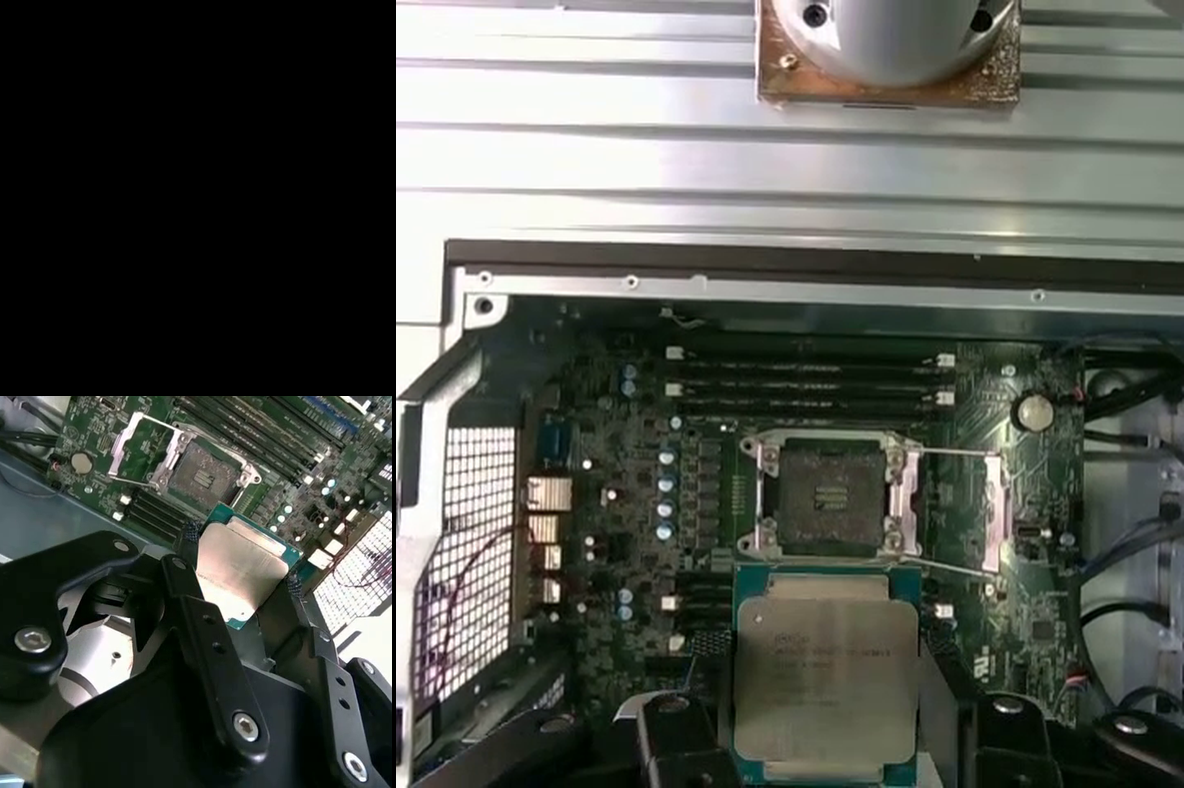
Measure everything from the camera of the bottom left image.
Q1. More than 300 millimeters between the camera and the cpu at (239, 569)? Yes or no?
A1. No

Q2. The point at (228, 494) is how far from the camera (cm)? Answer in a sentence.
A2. From the lens, the point at (228, 494) is about 33.9 centimeters away.

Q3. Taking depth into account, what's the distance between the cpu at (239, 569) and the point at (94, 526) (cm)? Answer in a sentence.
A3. The 3D distance between the cpu at (239, 569) and the point at (94, 526) comes to 23.3 centimeters.

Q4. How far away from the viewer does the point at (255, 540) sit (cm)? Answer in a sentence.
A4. The point at (255, 540) has a depth from the camera of 13.8 centimeters.

